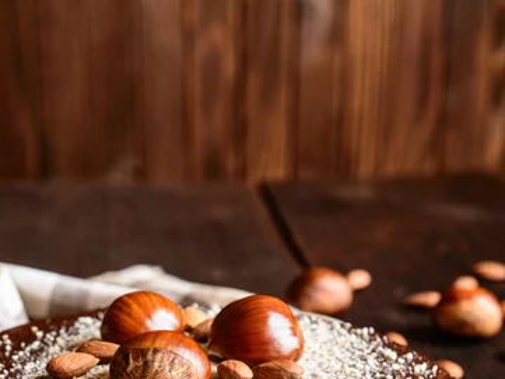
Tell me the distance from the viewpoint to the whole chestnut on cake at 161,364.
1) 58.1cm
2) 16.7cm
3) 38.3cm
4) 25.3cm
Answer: 1
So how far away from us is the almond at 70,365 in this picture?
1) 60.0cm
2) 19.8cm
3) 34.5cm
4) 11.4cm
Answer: 1
